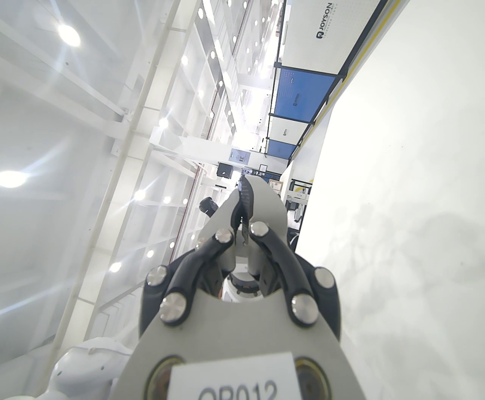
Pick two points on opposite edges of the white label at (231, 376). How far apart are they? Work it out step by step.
Physical size: about 3.3 cm
Edges: (170, 376), (296, 376)
Apparent size = 296 - 170 = 126 px
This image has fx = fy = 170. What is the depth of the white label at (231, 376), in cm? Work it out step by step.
Depth = focal length * physical size / apparent size = 170 * 3.3 / 126 = 4.5 cm
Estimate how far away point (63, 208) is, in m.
2.73
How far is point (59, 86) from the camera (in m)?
2.32
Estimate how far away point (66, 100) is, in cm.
242.1
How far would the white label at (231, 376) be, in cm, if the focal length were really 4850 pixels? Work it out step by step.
Depth = focal length * physical size / apparent size = 4850 * 3.3 / 126 = 127.0 cm
